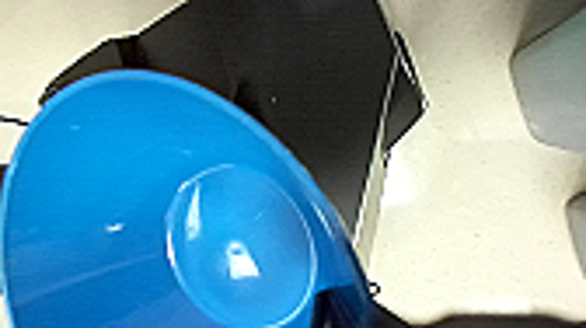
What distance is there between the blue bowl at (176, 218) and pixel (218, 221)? 28 millimeters
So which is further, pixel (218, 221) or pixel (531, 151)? pixel (531, 151)
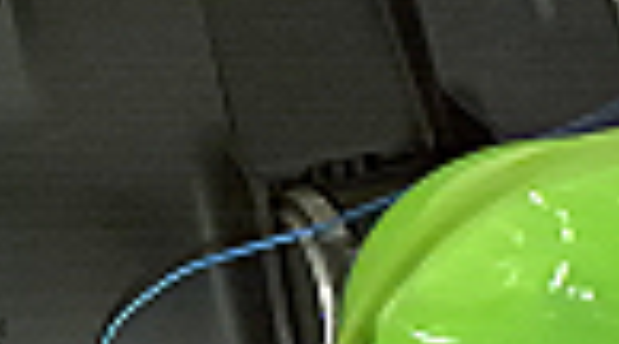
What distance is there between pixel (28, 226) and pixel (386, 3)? 359 millimeters
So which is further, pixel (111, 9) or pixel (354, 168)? pixel (354, 168)
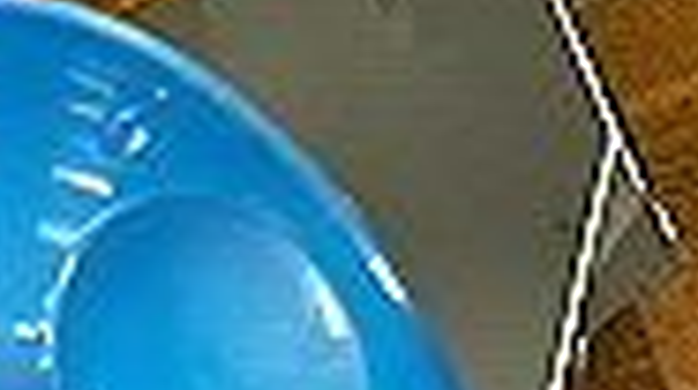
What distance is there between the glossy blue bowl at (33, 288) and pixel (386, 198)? 276 millimeters
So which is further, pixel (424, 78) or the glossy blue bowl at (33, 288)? pixel (424, 78)
